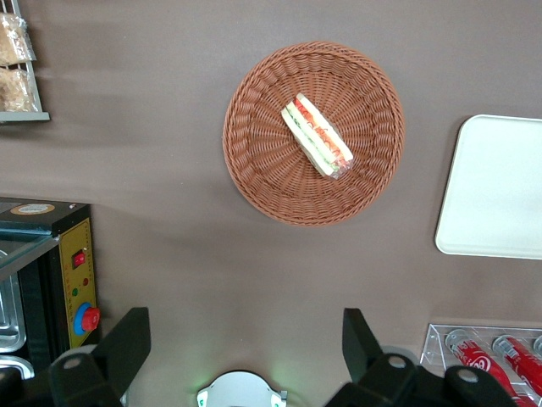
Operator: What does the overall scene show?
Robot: A grey-brown surface is seen from above, with a wrapped sandwich in a round wicker basket and a pale rectangular tray to its right. A black and yellow appliance sits at the left, and red cans lie in a clear container at the lower right. Black gripper fingers reach in from the bottom edge.
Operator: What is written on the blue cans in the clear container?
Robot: The cans in the clear container are red, not blue.
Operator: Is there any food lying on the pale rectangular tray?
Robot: No, the visible part of the pale tray is empty.
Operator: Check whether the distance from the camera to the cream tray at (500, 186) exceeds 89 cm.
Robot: no
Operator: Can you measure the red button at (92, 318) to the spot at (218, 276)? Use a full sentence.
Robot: The Euclidean distance from the red button at (92, 318) to the spot at (218, 276) measures 23.8 cm.
